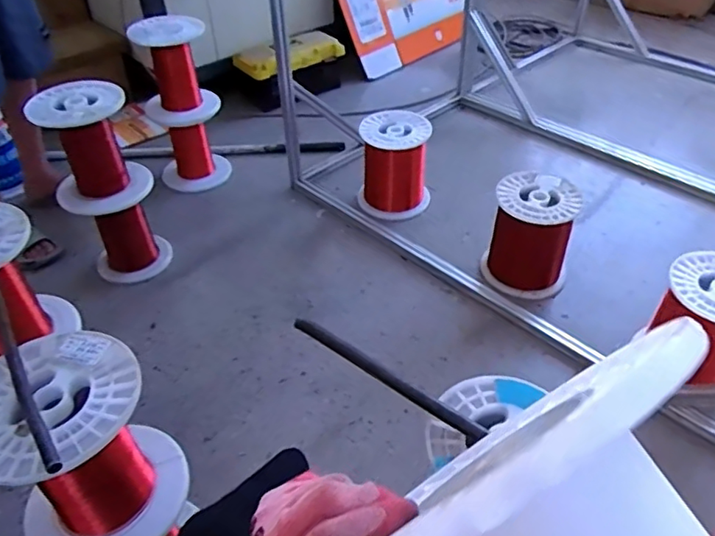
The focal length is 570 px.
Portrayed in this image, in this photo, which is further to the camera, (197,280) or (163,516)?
(197,280)

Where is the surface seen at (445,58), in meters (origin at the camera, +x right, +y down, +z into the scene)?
(0.340, -0.814, 2.223)

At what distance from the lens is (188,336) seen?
53.01 inches

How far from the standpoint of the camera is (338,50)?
214.4 cm

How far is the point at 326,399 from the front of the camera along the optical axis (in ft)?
3.836

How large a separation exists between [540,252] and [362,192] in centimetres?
58.4

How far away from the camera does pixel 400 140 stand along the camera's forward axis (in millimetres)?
1540

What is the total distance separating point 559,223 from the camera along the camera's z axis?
126.1 cm

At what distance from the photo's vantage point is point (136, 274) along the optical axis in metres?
1.458

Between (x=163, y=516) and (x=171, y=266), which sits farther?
(x=171, y=266)

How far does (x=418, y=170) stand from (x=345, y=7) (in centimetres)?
97.8

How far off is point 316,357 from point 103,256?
2.054 ft

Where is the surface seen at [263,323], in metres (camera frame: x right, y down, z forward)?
(-0.220, 0.130, 1.338)

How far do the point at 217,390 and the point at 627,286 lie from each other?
99.3 cm

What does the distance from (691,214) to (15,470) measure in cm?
167.1

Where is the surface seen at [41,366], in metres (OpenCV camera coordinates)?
(-0.382, 0.119, 0.696)

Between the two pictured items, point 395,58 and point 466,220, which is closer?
point 466,220

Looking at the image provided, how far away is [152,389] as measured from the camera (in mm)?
1224

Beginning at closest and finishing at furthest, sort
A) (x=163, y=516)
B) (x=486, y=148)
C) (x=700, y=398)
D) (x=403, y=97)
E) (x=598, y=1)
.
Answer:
(x=163, y=516) < (x=700, y=398) < (x=486, y=148) < (x=403, y=97) < (x=598, y=1)

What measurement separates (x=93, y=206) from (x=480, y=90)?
4.729 feet

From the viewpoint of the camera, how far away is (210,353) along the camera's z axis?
1299 millimetres

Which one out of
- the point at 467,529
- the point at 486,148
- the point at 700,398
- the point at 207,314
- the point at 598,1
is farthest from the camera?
the point at 598,1

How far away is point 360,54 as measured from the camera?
2.220 metres
